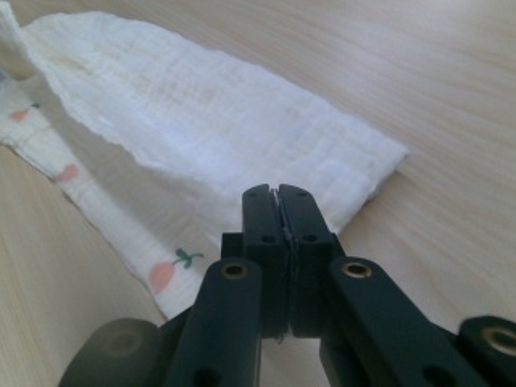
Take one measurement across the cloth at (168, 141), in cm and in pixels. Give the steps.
Actual size ≈ 12.7 cm
Edge pixels: (112, 247), (216, 52)
Size in pixels = √((216 - 112)² + (247 - 52)²) = 221 px
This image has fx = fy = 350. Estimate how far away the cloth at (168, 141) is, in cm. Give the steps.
Depth = focal length · actual size / size in pixels = 350 · 12.7 / 221 = 20.1 cm
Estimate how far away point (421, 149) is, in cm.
18.7
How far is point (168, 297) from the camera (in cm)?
15.8
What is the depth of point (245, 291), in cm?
6.5
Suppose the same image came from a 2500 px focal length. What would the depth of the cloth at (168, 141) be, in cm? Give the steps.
Depth = focal length · actual size / size in pixels = 2500 · 12.7 / 221 = 143.7 cm
